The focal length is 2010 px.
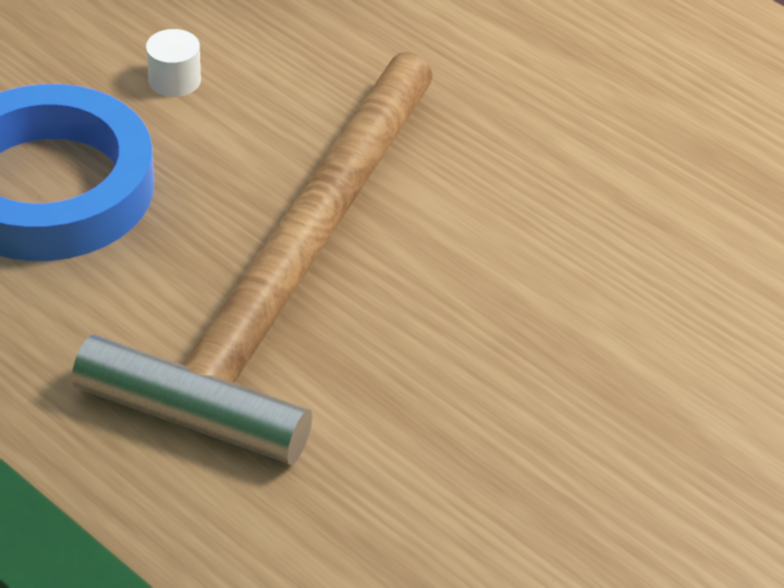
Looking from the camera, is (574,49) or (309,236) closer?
(309,236)

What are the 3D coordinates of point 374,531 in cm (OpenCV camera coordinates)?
(-0.8, 10.5, 89.1)

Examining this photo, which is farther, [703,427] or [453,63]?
[453,63]

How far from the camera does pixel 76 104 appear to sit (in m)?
1.050

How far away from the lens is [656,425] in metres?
0.941

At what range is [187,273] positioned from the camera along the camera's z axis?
3.280ft

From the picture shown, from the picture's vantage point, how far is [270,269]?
0.968 m

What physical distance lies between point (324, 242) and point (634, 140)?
0.628 feet

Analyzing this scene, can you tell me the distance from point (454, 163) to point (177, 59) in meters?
0.159

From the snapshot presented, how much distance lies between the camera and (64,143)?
106.5 centimetres

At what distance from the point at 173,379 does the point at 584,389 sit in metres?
0.195

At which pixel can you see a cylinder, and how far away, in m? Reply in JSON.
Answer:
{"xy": [173, 63], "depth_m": 1.078}

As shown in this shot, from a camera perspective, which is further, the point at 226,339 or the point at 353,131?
the point at 353,131

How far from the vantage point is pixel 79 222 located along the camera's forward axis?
0.991m

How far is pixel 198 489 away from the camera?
90.4 centimetres

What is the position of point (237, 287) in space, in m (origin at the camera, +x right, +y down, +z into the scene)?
(-0.074, -0.003, 0.963)

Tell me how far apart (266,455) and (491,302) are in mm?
152

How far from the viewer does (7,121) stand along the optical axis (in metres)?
1.047
